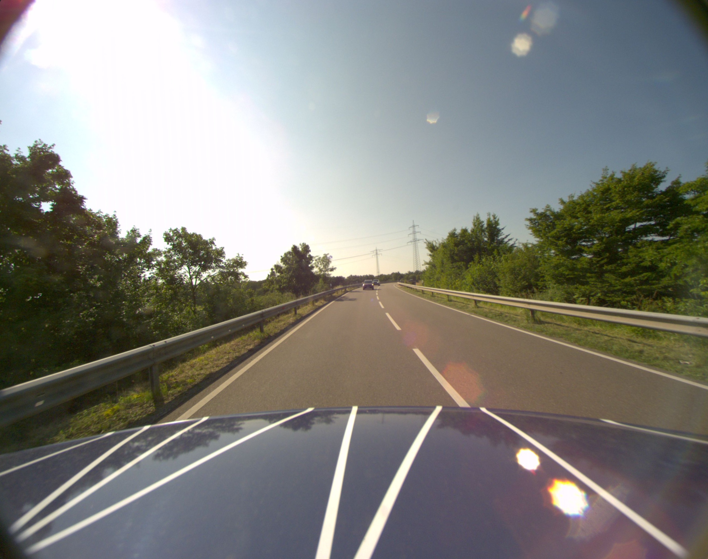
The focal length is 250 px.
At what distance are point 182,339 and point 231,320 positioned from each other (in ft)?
8.49

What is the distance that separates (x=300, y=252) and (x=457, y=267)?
1479cm

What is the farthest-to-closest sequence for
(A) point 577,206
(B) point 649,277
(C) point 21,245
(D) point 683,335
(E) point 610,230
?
(A) point 577,206, (E) point 610,230, (B) point 649,277, (C) point 21,245, (D) point 683,335

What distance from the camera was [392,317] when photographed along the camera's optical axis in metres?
10.8

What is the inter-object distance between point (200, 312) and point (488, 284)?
15.2 meters

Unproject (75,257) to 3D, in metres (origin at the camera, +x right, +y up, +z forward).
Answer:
(-6.20, 0.55, 5.50)

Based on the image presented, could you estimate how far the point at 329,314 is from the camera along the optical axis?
12.4 m

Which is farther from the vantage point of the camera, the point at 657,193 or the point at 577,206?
the point at 577,206

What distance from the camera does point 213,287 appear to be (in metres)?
11.0

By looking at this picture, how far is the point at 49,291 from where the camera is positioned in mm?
4227

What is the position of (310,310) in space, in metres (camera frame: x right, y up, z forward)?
(-2.52, -1.57, 14.02)

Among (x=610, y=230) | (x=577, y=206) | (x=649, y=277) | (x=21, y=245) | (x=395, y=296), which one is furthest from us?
(x=395, y=296)

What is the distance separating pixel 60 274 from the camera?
601cm

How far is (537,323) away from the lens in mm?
7613

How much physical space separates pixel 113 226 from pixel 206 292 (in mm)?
3947

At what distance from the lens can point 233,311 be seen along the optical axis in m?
10.9

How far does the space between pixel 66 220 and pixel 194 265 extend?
18.2ft

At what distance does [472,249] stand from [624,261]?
12.4m

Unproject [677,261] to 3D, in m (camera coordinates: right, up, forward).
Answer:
(8.85, 0.56, 6.83)

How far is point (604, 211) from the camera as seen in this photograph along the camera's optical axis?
943 centimetres

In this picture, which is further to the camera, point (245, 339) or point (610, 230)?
point (610, 230)

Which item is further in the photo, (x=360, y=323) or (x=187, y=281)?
(x=187, y=281)

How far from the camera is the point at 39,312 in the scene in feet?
18.7
